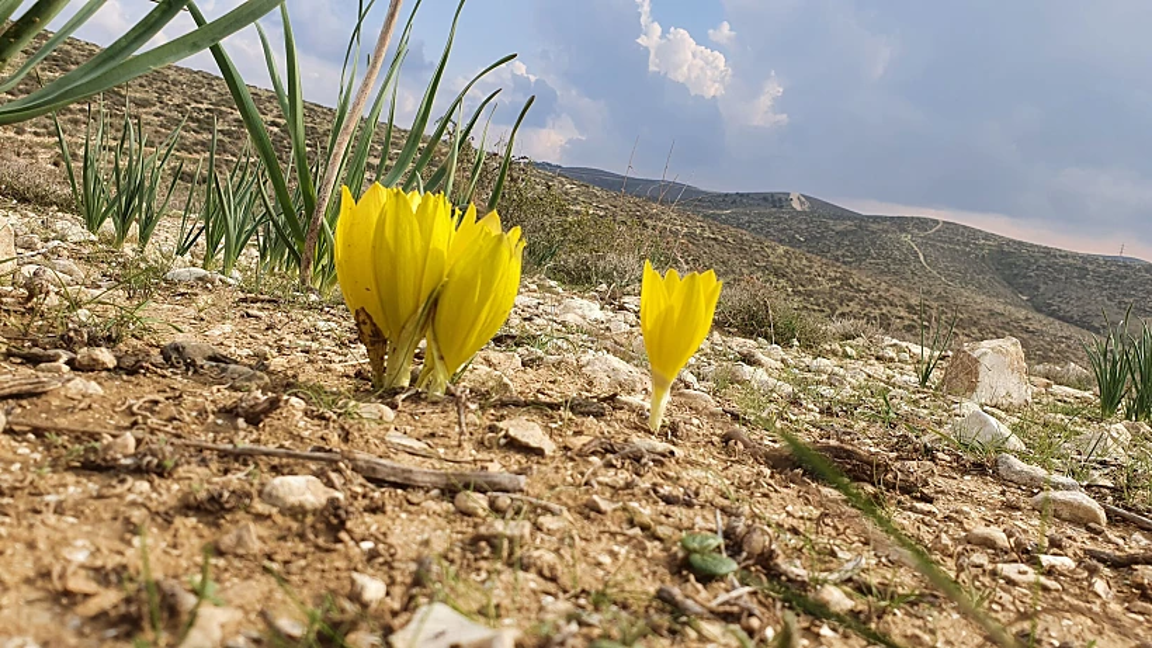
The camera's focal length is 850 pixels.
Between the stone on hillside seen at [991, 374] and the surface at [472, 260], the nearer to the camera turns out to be the surface at [472, 260].
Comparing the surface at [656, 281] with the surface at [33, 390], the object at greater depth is the surface at [656, 281].
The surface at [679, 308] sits 901 mm from the camera.
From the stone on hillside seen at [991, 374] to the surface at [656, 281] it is 1602 mm.
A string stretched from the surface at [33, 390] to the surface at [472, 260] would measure 417 mm.
